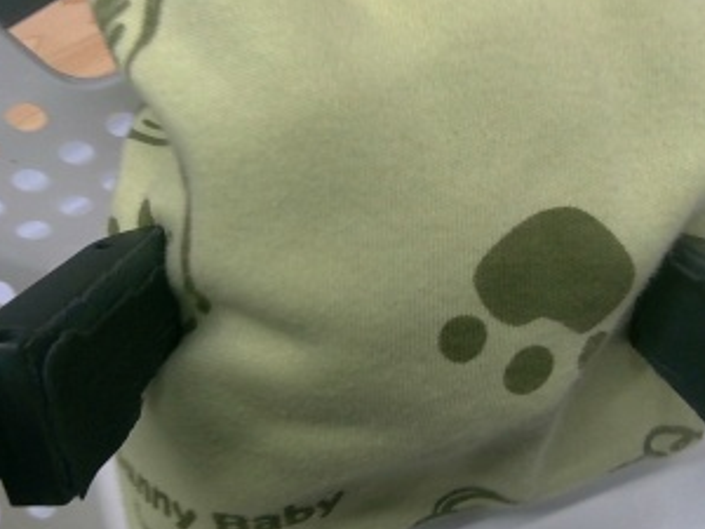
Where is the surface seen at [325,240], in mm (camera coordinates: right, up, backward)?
(-4, 3, -68)

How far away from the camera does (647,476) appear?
0.104 m

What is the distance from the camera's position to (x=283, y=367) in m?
0.072

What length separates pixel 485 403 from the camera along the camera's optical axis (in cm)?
7.9

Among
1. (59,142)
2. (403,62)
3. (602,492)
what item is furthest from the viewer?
(59,142)

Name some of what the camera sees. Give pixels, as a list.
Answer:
- pale green cloth (459, 259)

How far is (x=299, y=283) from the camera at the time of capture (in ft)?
0.225

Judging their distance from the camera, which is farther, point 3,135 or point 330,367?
point 3,135

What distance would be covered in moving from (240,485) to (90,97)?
102 millimetres

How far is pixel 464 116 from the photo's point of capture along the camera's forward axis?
0.065 metres

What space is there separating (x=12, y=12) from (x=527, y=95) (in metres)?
0.106

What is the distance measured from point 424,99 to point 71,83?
10.0cm

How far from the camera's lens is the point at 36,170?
0.450 feet

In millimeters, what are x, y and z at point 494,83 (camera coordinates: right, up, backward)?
(18, 23, -65)

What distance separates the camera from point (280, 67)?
0.212ft

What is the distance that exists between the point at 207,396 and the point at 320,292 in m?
0.025

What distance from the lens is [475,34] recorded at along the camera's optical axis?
6.4 centimetres

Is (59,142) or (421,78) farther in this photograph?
(59,142)
